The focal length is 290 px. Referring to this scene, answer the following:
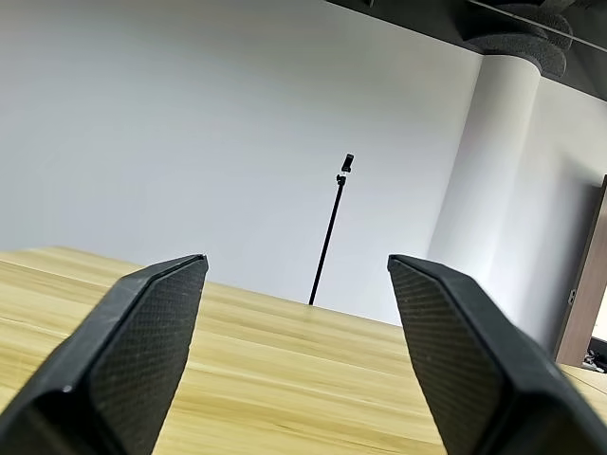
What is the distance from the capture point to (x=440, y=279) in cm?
7.0

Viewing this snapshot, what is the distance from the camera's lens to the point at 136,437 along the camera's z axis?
6.4 cm

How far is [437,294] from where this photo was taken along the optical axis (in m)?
0.07

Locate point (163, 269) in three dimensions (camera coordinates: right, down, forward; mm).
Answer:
(-37, 7, 76)

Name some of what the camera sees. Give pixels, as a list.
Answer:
- thin black stand (327,238)
- white pillar (503,181)

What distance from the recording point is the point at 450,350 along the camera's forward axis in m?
0.07

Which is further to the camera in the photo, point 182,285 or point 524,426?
point 182,285

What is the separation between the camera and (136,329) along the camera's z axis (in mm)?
62

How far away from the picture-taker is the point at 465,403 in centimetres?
6.2

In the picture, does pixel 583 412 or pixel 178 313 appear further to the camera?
pixel 178 313

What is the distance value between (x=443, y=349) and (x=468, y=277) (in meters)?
0.02

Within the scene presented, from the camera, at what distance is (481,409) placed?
5.8 centimetres

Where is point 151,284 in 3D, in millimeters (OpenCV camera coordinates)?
(-36, 10, 69)

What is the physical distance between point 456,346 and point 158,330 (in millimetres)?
70

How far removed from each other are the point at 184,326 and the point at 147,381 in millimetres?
22

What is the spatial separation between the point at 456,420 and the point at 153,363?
72mm

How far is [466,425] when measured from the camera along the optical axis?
6.3cm

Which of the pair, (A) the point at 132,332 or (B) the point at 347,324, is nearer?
(A) the point at 132,332
